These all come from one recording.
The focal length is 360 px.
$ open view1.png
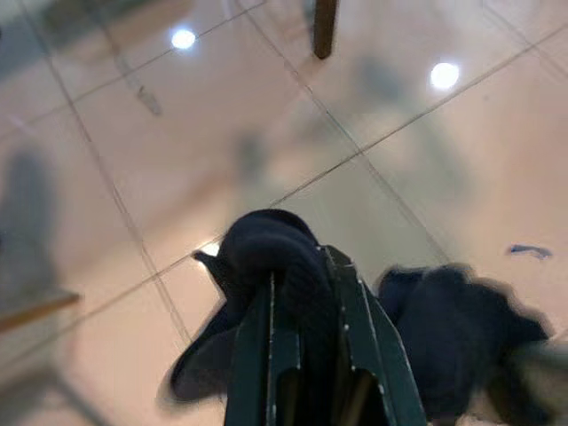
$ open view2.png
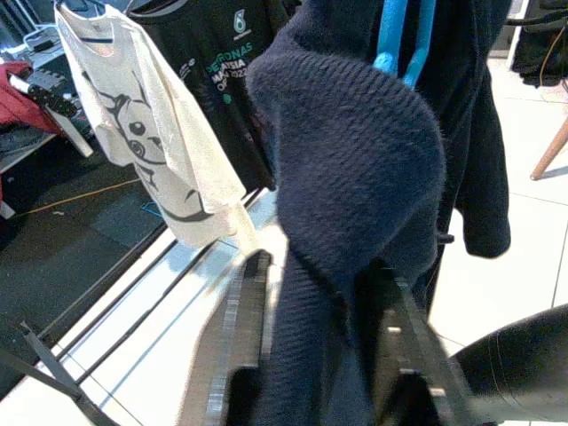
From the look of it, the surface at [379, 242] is 3 inches from the camera.
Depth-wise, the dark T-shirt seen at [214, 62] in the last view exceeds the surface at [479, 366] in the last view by 16 inches.
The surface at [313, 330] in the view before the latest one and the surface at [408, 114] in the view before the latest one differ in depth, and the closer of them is the surface at [313, 330] in the view before the latest one.
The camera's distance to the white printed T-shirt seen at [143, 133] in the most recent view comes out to 29 inches.
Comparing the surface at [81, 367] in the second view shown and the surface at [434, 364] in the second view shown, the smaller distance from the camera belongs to the surface at [434, 364] in the second view shown.
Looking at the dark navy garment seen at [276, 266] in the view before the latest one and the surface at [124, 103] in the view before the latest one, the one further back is the surface at [124, 103] in the view before the latest one.
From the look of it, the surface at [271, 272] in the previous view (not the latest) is 3 inches from the camera.
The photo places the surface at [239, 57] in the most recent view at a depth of 32 inches.
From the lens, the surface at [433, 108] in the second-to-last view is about 33 inches away.
